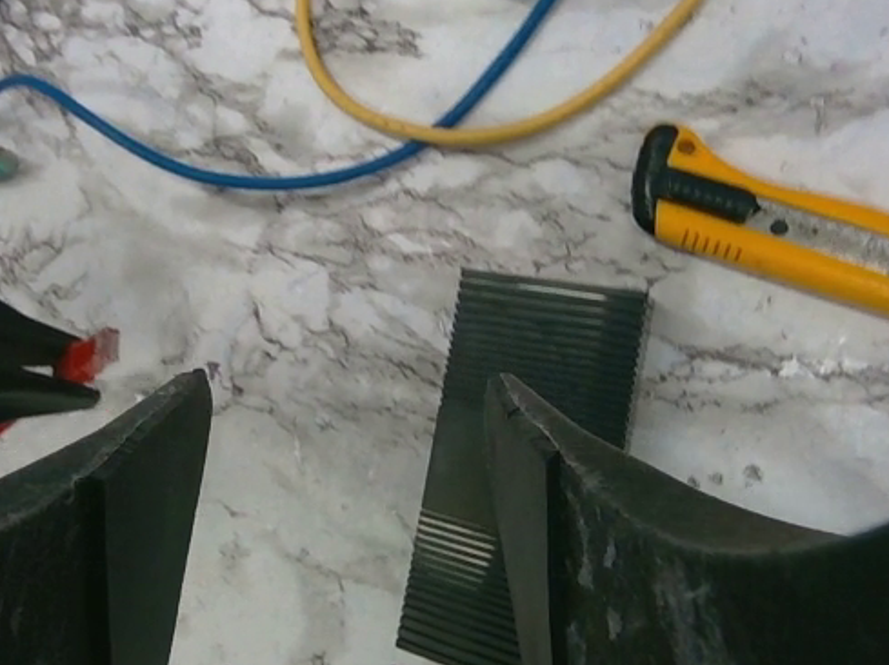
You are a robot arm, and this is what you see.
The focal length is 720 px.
(1) How far ahead, along the approach direction, is the red plug @ 86,357 from the gripper fingers?
(A) 67 millimeters
(B) 33 millimeters
Solution: A
(2) How far from the camera would you say the yellow-and-black tool handle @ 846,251 is?
(A) 142 millimeters
(B) 224 millimeters
Solution: B
(3) How far to the left or right of where the gripper is pointing is the red plug @ 86,357?
(A) left: 96 millimeters
(B) right: 96 millimeters
Solution: A
